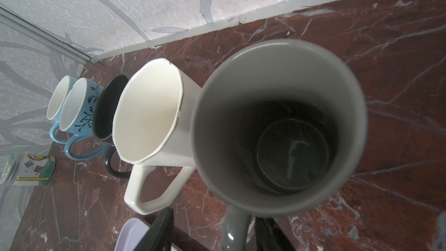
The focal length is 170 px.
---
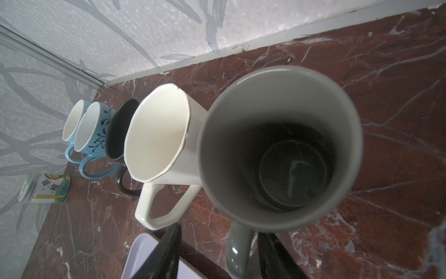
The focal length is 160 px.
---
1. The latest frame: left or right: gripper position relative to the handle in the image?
right
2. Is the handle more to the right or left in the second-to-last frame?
left
